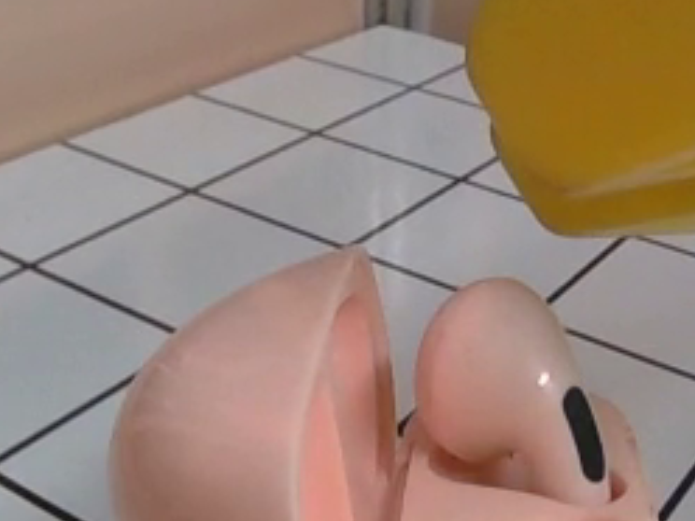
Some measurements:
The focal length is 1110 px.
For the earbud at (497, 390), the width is 13 mm.
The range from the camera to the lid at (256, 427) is 66 mm.
